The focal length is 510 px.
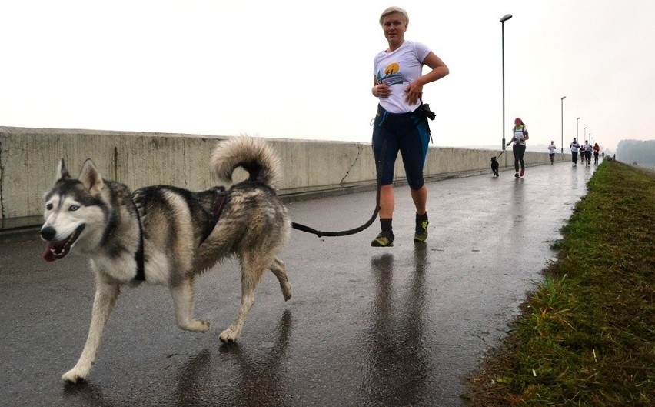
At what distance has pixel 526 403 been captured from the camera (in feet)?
7.15

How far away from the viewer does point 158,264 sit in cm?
270

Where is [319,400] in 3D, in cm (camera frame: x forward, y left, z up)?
(230, 4, -89)

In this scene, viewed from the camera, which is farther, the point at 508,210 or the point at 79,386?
the point at 508,210

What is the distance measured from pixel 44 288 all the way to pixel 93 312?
196 centimetres

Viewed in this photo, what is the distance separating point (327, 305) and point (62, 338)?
5.71 ft

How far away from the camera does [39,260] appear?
5355 millimetres

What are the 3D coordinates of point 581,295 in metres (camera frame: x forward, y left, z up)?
(3.62, -1.81, -0.66)

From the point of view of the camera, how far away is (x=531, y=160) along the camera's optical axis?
43281 millimetres

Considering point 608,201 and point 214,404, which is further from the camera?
point 608,201

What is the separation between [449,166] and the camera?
22.5 meters

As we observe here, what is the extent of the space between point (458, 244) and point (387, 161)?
1.30m

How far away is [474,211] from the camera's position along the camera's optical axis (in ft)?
29.8

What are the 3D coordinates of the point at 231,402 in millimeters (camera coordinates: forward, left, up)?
(2305, 438, -905)

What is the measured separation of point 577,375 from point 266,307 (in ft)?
6.80

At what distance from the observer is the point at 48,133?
6598mm

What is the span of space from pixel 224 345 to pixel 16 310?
1.76 metres

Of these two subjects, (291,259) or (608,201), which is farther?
(608,201)

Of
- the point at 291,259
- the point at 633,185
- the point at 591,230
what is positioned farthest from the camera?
the point at 633,185

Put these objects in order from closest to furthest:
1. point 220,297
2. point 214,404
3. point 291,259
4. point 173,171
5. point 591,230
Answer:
point 214,404
point 220,297
point 291,259
point 591,230
point 173,171

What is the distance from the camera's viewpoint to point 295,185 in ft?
37.3

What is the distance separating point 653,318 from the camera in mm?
3129

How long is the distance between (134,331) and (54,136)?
450 centimetres
